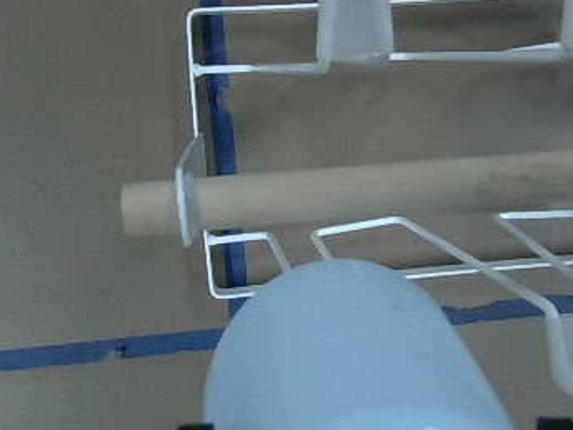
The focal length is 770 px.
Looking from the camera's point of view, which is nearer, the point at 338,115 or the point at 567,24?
the point at 567,24

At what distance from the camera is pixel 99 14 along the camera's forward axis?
0.353 metres

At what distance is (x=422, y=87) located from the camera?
14.39 inches

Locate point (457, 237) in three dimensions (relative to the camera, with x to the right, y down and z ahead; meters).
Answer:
(0.083, 0.011, 0.377)

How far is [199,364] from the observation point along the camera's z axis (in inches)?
14.94

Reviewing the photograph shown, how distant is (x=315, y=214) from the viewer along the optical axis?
19.6 centimetres

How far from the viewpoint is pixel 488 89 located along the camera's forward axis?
0.368m

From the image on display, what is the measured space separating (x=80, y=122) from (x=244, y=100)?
7.6cm

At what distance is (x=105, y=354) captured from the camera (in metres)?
0.376

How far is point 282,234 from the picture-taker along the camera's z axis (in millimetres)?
371

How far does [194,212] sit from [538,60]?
0.781ft

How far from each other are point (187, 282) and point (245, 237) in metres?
0.036

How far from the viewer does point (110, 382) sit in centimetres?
37.8

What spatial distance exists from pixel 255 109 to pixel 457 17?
0.105m

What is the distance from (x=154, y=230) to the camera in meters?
0.192

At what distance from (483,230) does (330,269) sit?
0.199 metres

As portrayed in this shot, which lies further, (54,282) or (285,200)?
(54,282)

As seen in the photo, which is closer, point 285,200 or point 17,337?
point 285,200

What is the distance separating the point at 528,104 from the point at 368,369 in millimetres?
256

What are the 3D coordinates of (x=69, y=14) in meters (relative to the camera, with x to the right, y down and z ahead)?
(-0.099, -0.091, 0.352)

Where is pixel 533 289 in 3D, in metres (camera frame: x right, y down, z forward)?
(0.123, 0.037, 0.384)
